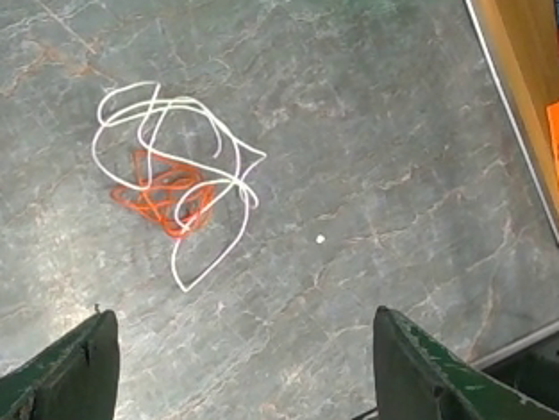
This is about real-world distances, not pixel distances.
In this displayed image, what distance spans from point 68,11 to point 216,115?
0.119m

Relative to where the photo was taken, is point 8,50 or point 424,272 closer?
point 8,50

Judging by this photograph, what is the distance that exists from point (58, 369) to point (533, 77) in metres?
0.638

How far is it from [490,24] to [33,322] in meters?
0.461

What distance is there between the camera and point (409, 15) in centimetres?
59.1

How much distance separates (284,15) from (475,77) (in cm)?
21.0

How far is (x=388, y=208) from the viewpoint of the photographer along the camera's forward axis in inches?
22.83

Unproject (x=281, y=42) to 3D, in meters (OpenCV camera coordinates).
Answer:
(0.001, -0.123, 0.518)

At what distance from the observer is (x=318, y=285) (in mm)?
541

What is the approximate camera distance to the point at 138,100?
0.455m

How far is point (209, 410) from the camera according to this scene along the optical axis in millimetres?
487

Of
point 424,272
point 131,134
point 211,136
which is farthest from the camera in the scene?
point 424,272

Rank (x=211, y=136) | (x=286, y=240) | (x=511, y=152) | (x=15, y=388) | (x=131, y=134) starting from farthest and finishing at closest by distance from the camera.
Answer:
(x=511, y=152)
(x=286, y=240)
(x=211, y=136)
(x=131, y=134)
(x=15, y=388)

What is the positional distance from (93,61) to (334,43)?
0.642ft

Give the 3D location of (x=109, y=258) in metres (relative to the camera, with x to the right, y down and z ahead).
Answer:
(-0.109, 0.031, 0.445)

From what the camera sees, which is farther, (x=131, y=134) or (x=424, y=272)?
(x=424, y=272)

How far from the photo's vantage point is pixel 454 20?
62.1 cm

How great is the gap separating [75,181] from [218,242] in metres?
0.110

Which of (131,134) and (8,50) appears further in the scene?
(131,134)

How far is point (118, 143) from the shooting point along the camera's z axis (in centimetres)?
44.8

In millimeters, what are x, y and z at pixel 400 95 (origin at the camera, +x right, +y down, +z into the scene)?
(100, -94, 586)

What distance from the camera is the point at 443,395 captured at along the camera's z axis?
0.096 meters

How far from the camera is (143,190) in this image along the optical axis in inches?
17.95
